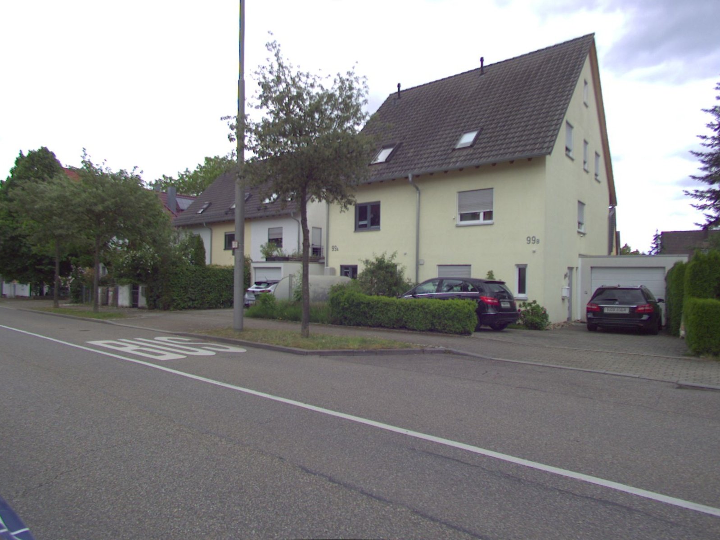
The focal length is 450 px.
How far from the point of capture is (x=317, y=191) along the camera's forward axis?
12154 millimetres

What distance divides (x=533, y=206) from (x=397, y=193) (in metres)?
5.56

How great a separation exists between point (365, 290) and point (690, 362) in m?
8.95

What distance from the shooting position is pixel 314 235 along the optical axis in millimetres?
28841

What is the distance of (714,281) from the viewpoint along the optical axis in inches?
378

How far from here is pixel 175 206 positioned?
47.2 m

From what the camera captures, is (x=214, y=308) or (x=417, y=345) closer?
(x=417, y=345)

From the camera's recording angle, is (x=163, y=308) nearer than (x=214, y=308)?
Yes

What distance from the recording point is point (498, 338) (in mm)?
12202

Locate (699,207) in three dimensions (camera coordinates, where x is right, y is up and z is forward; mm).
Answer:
(27902, 4974, 38263)

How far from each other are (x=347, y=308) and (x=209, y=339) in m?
4.14

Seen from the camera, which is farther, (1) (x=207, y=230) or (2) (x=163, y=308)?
(1) (x=207, y=230)

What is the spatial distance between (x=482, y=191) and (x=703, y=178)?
1196 inches

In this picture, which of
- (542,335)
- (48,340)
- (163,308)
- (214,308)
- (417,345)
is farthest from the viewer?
(214,308)

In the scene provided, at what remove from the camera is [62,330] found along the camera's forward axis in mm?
14522

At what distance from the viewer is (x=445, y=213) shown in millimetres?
17549

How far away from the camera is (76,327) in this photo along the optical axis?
16.0m

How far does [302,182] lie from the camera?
10551mm

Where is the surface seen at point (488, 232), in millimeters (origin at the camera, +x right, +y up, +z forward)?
(4635, 1318, 16522)

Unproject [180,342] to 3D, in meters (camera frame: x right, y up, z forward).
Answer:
(-5.07, -1.98, 12.43)

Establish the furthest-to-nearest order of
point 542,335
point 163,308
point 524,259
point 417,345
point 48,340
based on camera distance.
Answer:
point 163,308, point 524,259, point 542,335, point 48,340, point 417,345

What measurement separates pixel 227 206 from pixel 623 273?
2634 cm

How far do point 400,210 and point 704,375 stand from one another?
1241 cm
